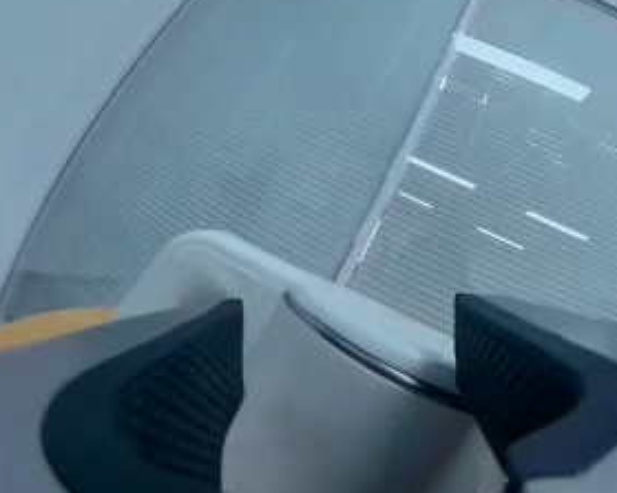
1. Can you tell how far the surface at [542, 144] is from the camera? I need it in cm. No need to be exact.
86 cm.
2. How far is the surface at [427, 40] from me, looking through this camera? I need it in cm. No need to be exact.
95 cm.
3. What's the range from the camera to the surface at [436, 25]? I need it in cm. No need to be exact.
95 cm.
